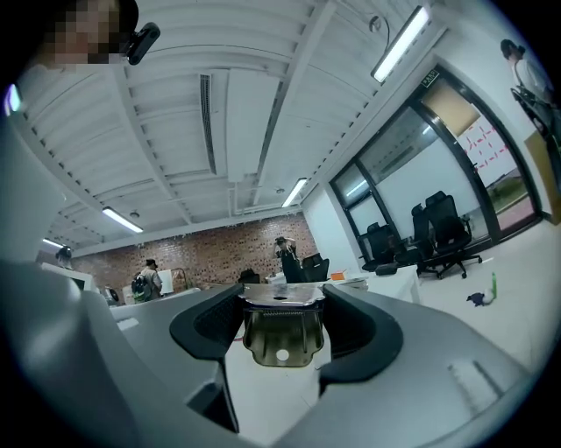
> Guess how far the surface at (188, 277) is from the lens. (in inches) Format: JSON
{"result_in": 103.3}
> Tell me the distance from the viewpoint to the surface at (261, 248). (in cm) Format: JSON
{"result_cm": 345.8}
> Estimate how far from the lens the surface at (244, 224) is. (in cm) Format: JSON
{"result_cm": 359.5}
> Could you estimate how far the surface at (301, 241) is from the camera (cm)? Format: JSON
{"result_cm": 390.6}
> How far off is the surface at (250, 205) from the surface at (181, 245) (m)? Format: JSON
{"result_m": 2.111}
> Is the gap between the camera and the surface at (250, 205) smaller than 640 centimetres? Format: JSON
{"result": true}
